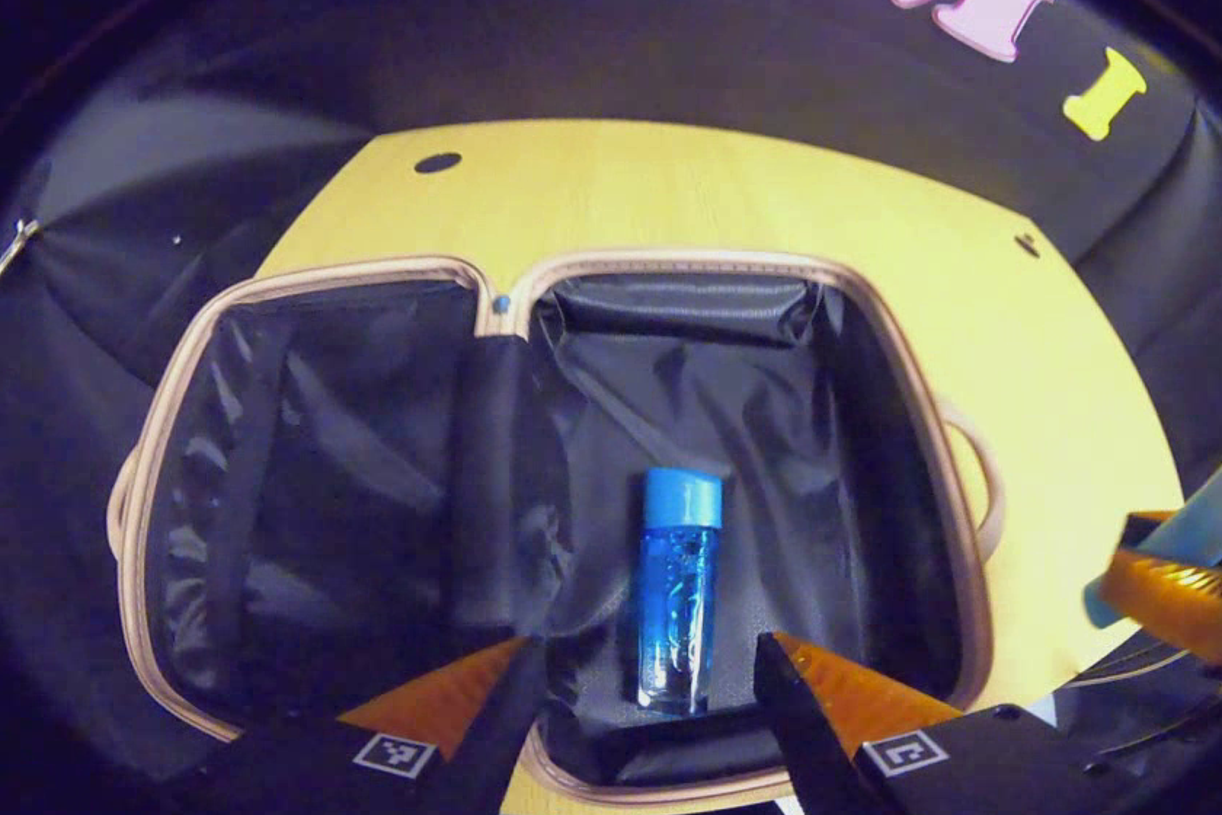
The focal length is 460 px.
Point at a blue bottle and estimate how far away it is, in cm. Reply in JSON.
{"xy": [678, 587], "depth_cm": 21.0}
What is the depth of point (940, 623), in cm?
18.3
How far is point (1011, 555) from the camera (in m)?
0.26
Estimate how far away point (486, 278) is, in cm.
23.5
